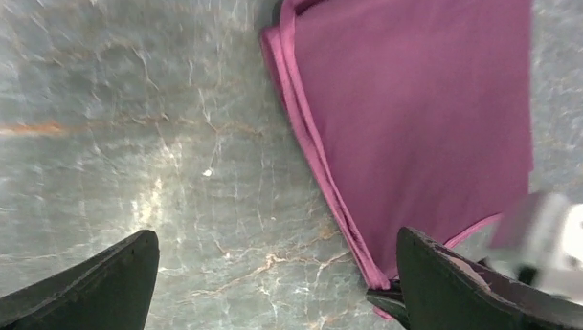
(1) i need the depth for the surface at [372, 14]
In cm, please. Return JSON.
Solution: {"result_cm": 28.3}
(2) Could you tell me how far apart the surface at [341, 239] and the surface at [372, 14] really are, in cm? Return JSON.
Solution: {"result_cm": 16.2}
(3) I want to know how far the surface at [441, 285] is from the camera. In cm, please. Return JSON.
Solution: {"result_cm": 10.6}
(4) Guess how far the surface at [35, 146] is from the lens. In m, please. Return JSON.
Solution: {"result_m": 0.195}
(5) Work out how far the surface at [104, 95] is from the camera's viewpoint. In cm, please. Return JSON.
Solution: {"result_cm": 20.7}
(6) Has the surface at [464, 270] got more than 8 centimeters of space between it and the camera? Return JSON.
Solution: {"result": true}
